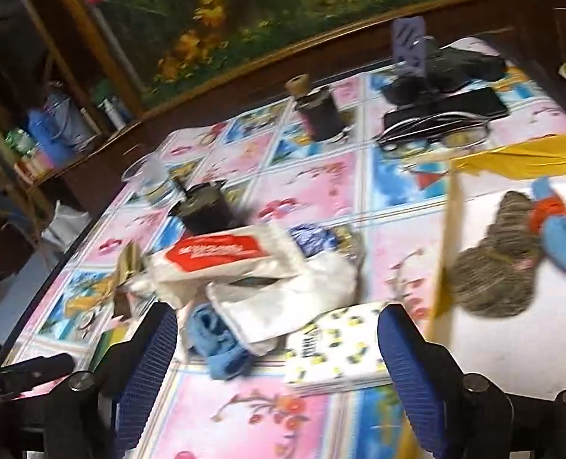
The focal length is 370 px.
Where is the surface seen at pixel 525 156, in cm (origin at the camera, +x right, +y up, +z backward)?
(19.8, 5.7, -24.6)

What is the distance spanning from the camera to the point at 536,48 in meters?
1.032

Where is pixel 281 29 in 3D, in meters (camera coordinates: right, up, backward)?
(-0.002, 0.804, -1.312)

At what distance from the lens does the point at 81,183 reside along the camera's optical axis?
1.748m

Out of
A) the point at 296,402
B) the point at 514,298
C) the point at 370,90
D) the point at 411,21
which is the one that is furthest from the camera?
the point at 370,90

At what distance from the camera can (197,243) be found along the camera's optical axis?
0.930 ft

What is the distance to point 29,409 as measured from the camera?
63 millimetres

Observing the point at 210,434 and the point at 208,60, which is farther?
the point at 208,60

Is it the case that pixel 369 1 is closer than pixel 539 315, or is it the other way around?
pixel 539 315

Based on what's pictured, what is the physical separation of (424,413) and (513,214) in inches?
7.41

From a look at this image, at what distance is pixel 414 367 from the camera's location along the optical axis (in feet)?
0.286

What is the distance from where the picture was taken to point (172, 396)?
27.2cm

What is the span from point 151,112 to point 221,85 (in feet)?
1.286

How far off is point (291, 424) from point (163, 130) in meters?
1.601

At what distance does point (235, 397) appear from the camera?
0.251 metres

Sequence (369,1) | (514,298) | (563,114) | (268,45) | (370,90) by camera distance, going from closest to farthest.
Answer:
(514,298) → (563,114) → (370,90) → (369,1) → (268,45)

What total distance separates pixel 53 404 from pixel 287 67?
1.419 m

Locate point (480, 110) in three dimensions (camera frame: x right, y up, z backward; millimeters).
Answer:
(238, 140, -376)

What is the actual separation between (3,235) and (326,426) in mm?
3943

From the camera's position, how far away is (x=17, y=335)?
0.453m

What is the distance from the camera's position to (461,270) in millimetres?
203

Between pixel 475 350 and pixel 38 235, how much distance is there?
252.7 centimetres
